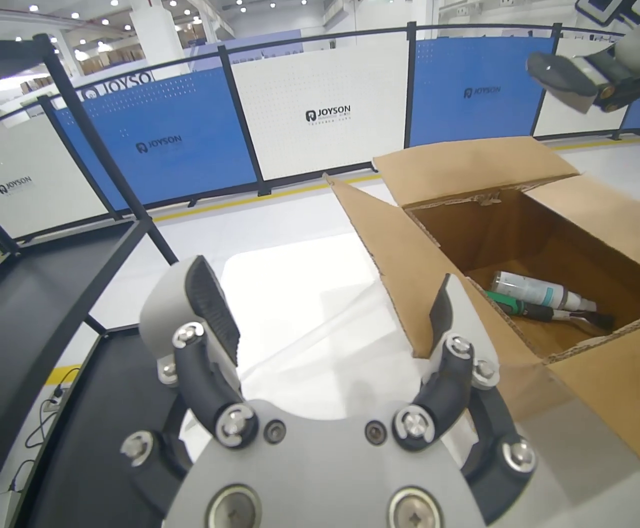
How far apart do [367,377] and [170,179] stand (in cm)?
261.0

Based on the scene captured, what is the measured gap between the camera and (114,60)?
2.206 m

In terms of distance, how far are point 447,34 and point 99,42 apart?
3580 mm

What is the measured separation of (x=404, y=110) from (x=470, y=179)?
232.9cm

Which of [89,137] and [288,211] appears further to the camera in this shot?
[288,211]

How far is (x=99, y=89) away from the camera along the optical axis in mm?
1726

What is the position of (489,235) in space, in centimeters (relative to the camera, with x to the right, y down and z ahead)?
(26.1, -4.5, 37.7)

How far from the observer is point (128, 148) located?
198.0cm

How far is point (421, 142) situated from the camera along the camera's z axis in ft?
7.868

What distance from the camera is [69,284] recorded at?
0.383 m

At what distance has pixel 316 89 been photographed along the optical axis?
1986mm

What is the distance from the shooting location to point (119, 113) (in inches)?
71.51

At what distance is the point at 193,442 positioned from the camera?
11.10 inches

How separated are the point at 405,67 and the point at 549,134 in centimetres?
195.3

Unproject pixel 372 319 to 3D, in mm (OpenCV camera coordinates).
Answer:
(75, 90, 390)

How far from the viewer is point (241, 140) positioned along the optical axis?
2120 mm

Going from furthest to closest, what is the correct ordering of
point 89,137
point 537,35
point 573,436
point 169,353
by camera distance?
point 537,35 → point 89,137 → point 573,436 → point 169,353

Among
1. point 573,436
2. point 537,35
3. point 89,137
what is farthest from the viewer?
point 537,35

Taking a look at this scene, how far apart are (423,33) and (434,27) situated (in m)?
0.097

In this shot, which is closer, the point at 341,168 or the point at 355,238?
the point at 355,238

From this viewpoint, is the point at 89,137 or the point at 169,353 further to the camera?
the point at 89,137

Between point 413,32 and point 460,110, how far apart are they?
0.835 m

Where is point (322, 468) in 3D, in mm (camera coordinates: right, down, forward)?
(-1, 44, 50)
